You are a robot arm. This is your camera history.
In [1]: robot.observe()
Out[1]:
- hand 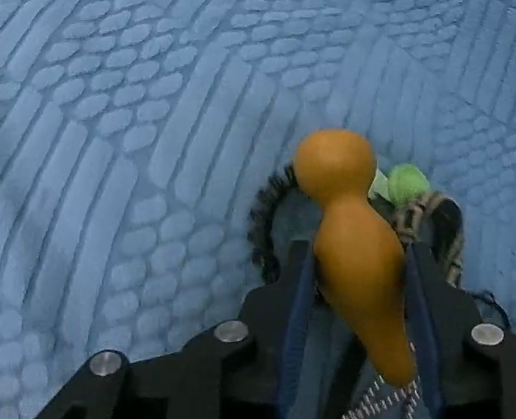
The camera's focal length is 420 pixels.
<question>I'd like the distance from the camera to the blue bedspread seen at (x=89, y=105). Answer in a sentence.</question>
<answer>The blue bedspread seen at (x=89, y=105) sits 14.0 cm from the camera.</answer>
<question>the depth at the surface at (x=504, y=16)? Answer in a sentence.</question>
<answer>The distance between the lens and the surface at (x=504, y=16) is 18.6 cm.</answer>
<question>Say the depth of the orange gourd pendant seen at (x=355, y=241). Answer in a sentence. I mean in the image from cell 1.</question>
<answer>The z-distance from the camera to the orange gourd pendant seen at (x=355, y=241) is 11.8 cm.</answer>
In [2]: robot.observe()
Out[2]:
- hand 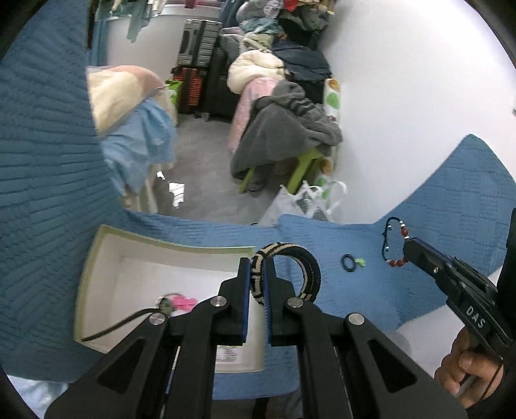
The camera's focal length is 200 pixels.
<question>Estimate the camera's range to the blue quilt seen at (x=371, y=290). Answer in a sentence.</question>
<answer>The z-distance from the camera to the blue quilt seen at (x=371, y=290) is 43.3 cm.</answer>
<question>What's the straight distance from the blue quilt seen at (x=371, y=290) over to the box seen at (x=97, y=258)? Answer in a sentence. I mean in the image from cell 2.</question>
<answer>The segment joining the blue quilt seen at (x=371, y=290) and the box seen at (x=97, y=258) has a length of 59.4 cm.</answer>
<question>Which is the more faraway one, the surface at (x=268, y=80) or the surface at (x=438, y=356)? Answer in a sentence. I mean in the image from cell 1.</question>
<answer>Between the surface at (x=268, y=80) and the surface at (x=438, y=356), the more distant from the lens is the surface at (x=268, y=80).</answer>
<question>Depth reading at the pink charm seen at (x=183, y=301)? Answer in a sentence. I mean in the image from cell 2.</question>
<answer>The camera sees the pink charm seen at (x=183, y=301) at a depth of 29.1 cm.</answer>
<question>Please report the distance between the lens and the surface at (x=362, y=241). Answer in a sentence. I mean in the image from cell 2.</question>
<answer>The surface at (x=362, y=241) sits 54.0 cm from the camera.</answer>
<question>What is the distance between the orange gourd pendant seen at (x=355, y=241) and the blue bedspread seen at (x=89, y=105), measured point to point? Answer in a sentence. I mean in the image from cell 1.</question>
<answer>The blue bedspread seen at (x=89, y=105) lies at a distance from the orange gourd pendant seen at (x=355, y=241) of about 10.2 cm.</answer>
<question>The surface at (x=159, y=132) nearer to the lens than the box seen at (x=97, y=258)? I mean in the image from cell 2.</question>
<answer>no</answer>
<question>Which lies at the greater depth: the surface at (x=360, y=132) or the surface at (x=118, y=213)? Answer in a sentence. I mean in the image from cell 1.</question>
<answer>Comparing how far the surface at (x=360, y=132) and the surface at (x=118, y=213) are from the camera, the farther is the surface at (x=360, y=132).</answer>
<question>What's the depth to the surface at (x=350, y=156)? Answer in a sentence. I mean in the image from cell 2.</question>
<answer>The surface at (x=350, y=156) has a depth from the camera of 83.9 cm.</answer>
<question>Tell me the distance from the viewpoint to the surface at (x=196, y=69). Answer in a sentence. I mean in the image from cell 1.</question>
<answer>From where the picture was taken, the surface at (x=196, y=69) is about 15.7 cm away.</answer>
